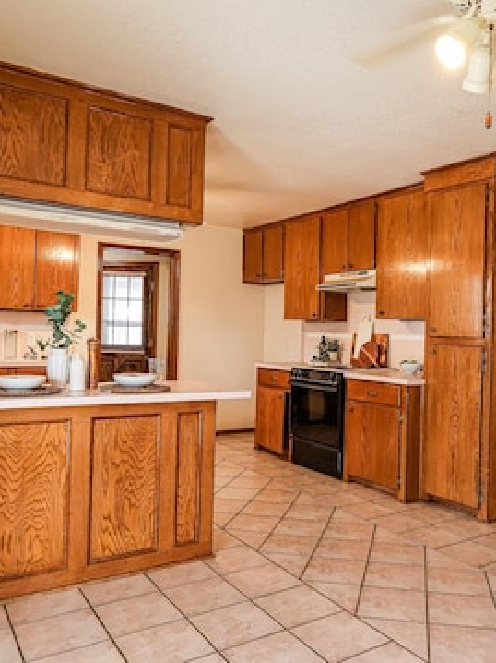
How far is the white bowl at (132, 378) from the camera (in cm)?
294.9
